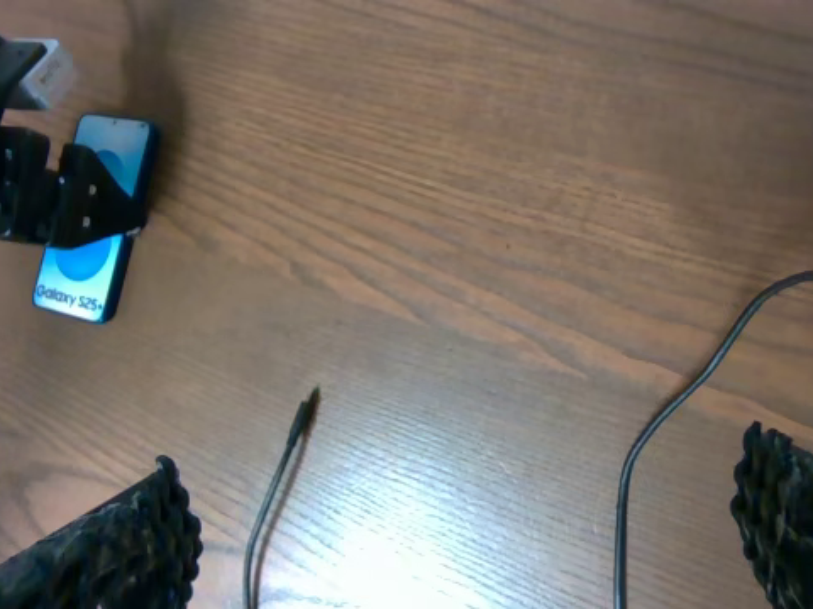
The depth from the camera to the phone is 40.7 cm.
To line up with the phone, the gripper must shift left.
